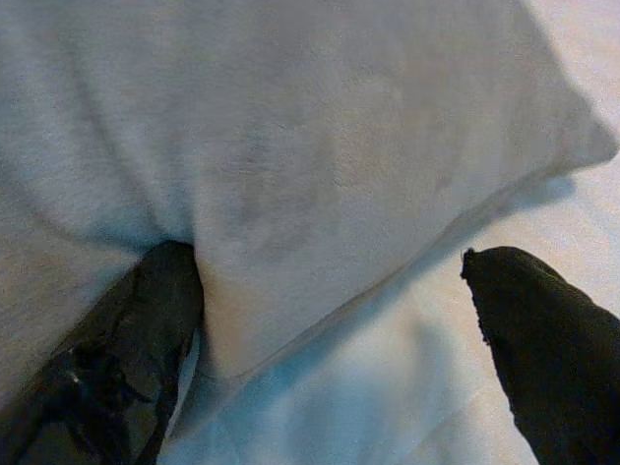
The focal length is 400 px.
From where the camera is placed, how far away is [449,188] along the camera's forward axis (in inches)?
5.28

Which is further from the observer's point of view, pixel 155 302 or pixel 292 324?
pixel 292 324

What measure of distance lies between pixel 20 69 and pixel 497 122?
14.9 centimetres

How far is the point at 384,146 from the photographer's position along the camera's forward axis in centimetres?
10.8

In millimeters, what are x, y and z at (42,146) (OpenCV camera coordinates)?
(-50, -16, 74)

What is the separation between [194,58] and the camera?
77 mm

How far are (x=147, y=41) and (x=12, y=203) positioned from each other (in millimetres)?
40

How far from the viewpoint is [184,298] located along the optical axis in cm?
7.9

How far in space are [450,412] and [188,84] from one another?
15.9 centimetres

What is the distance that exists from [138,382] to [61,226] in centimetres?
3.5

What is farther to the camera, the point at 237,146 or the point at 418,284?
the point at 418,284

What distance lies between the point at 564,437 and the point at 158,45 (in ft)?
0.330

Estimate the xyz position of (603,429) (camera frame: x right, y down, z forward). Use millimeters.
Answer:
(45, 30, 61)

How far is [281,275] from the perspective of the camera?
92 mm

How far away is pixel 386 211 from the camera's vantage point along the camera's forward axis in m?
0.109

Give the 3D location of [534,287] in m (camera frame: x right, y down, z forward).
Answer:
(0.046, 0.011, 0.081)

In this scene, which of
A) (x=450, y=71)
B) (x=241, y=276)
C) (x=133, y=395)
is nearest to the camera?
(x=133, y=395)

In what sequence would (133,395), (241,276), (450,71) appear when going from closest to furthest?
(133,395)
(241,276)
(450,71)

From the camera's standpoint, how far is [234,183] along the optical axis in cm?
8.4

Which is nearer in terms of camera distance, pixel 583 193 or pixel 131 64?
pixel 131 64

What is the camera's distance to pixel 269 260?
0.089m

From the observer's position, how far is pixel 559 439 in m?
0.069
